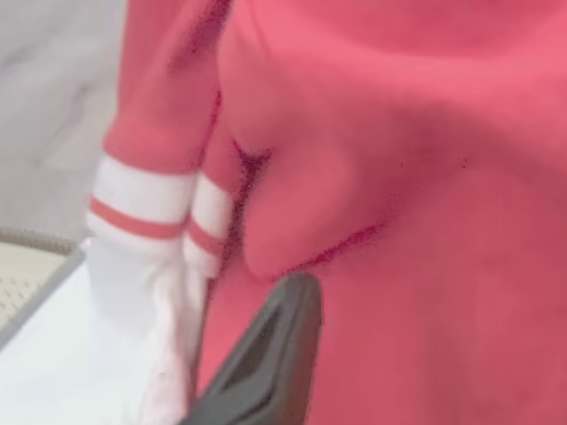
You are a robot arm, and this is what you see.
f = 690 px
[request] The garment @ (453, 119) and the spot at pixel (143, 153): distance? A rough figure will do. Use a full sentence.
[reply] The distance of the garment @ (453, 119) from the spot at pixel (143, 153) is about 8 cm.
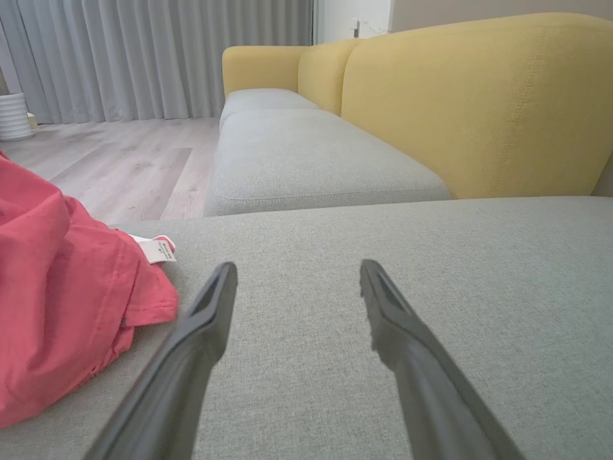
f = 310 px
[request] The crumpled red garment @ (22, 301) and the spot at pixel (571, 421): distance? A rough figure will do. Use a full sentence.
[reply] The distance of the crumpled red garment @ (22, 301) from the spot at pixel (571, 421) is about 36 cm.
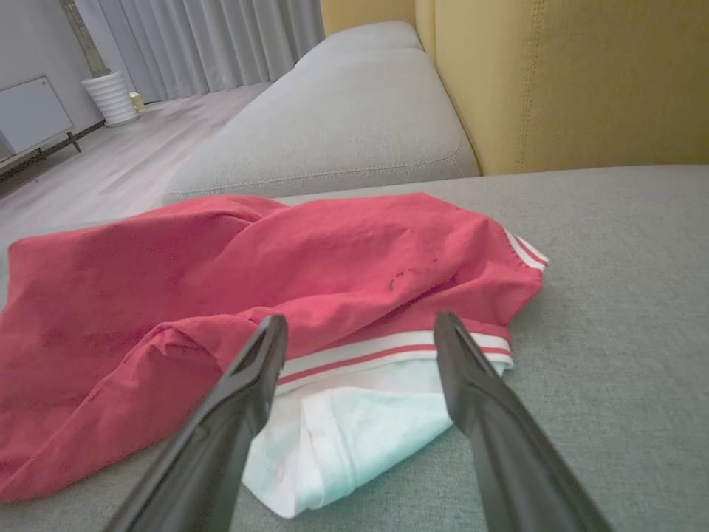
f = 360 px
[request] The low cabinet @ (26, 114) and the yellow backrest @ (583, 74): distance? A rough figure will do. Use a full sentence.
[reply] The distance of the low cabinet @ (26, 114) from the yellow backrest @ (583, 74) is about 293 cm.
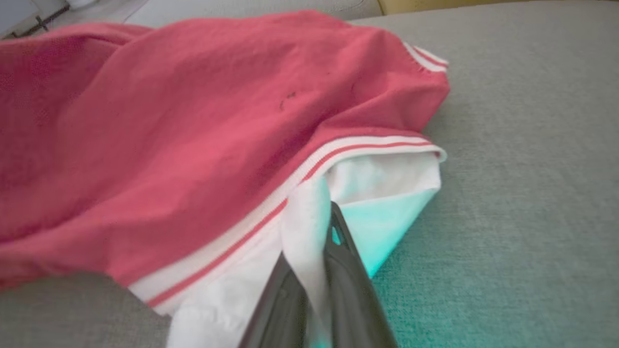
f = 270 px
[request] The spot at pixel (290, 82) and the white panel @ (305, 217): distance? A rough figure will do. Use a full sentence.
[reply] The distance of the spot at pixel (290, 82) from the white panel @ (305, 217) is about 9 cm.
